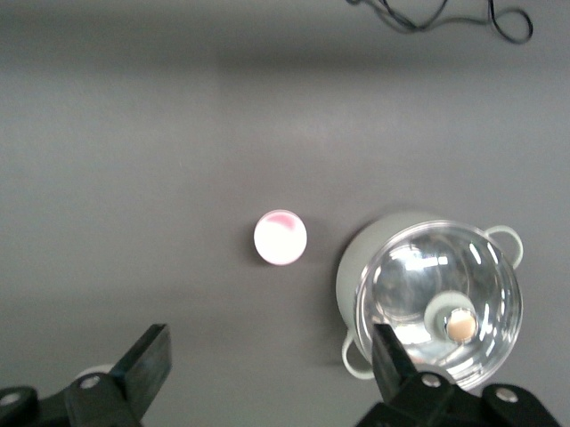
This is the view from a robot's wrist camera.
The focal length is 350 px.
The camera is 22.9 inches above the table.
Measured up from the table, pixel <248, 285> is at 0.0 inches.
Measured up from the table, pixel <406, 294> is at 1.6 inches.
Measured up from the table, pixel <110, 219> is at 0.0 inches.
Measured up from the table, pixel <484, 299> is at 3.3 inches.
